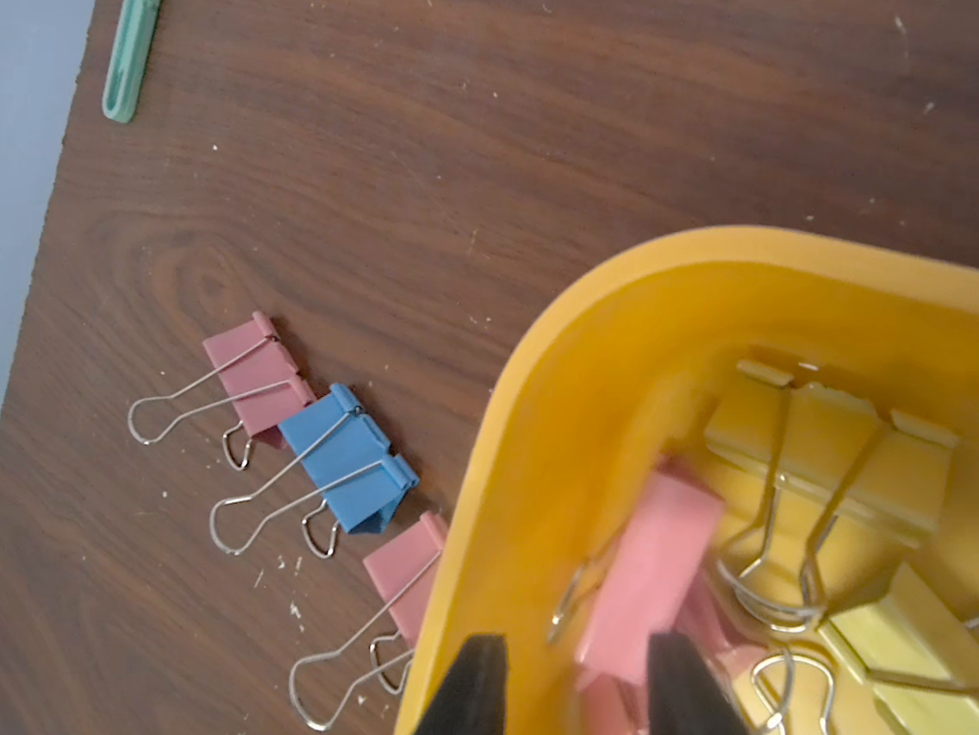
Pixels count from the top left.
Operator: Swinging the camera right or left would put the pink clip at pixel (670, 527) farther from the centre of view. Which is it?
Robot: left
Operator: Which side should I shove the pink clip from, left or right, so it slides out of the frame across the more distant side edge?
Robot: right
